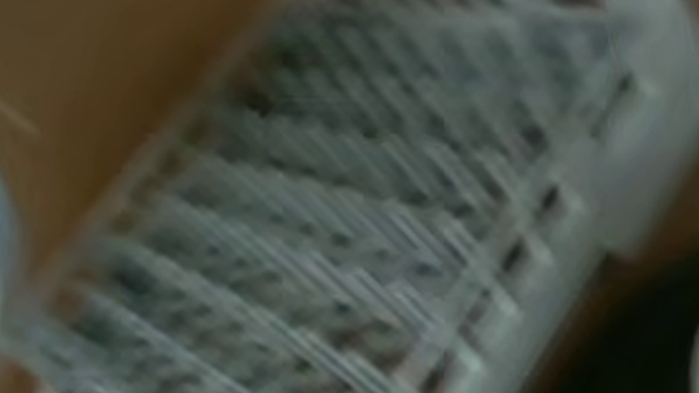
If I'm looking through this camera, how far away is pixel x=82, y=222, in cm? Roughly 94.2 centimetres.
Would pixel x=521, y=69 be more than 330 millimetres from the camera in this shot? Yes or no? yes
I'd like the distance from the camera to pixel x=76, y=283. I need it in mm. 832 millimetres from the camera.
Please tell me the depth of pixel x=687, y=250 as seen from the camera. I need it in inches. 19.6 inches.
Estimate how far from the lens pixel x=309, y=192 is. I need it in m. Looks like 0.692 metres.
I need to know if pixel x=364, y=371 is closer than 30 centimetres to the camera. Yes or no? no
